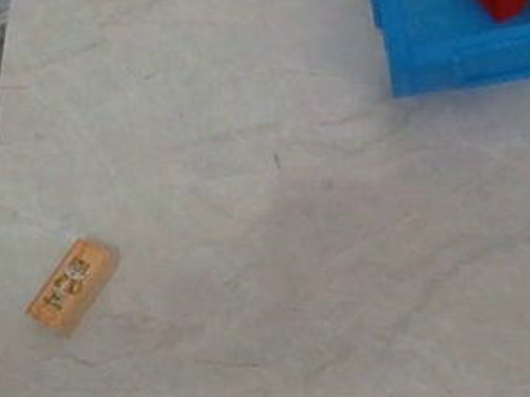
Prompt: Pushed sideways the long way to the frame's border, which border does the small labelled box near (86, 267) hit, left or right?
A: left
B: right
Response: B

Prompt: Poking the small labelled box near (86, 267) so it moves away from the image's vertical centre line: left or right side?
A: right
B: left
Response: A

